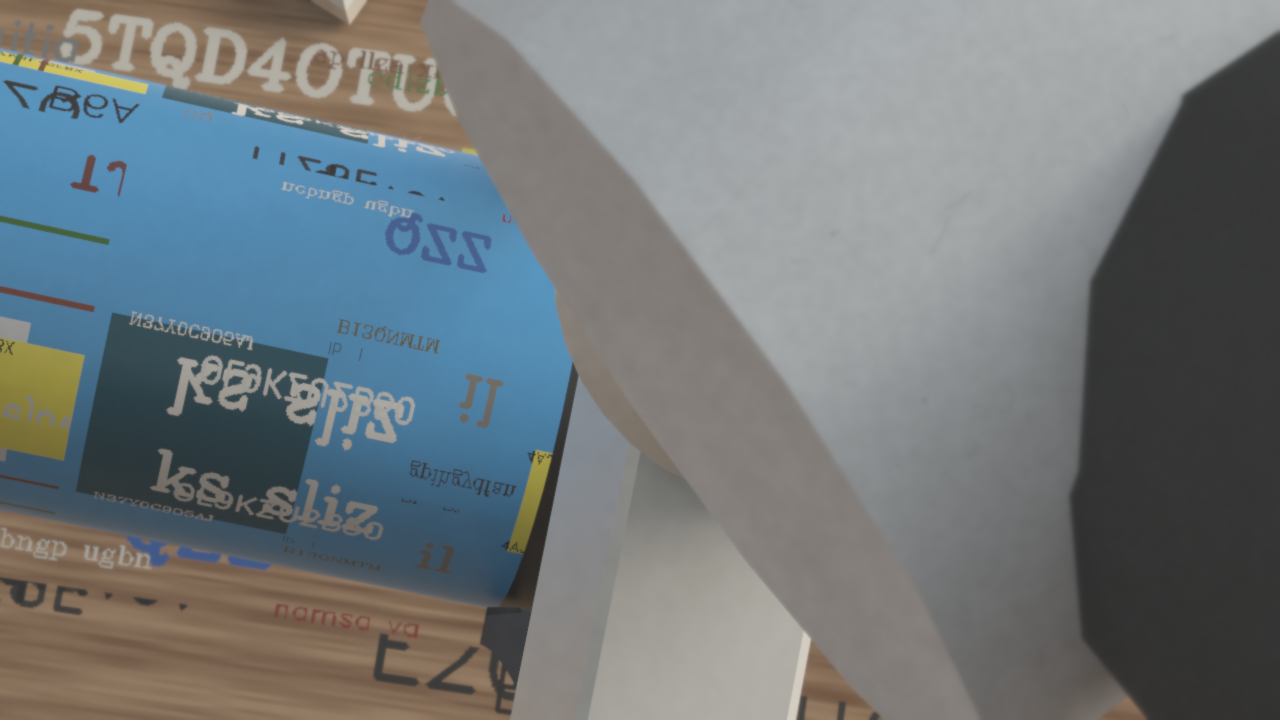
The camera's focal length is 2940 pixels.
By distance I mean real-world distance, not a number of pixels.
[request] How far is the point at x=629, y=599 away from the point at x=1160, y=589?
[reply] It comes to 150mm.
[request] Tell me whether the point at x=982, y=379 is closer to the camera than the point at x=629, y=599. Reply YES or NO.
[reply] YES
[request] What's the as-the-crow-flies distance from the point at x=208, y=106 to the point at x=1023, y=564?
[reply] About 324mm apart.
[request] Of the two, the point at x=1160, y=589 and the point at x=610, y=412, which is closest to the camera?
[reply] The point at x=1160, y=589 is closer to the camera.
